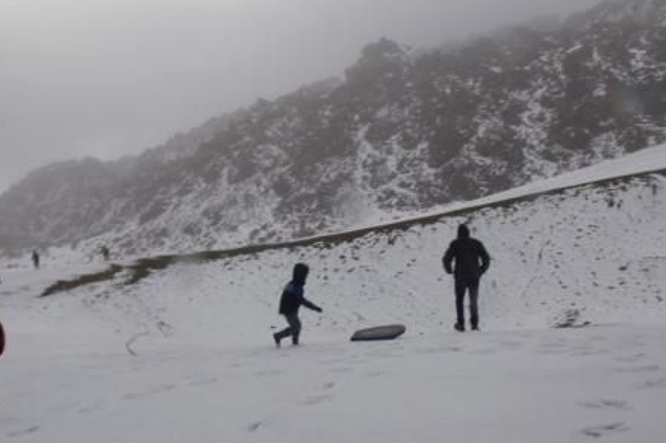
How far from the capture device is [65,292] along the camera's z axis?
28.0 meters

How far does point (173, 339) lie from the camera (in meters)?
21.8

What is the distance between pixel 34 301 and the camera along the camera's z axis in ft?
87.5

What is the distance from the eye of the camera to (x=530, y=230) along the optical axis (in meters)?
25.1

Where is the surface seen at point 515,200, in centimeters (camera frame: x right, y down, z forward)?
(904, -96, 2933)

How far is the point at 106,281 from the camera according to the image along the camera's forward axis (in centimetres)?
2940

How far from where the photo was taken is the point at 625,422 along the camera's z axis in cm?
534

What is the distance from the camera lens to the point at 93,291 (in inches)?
1099

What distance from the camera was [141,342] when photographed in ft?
67.5

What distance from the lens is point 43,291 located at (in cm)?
2875
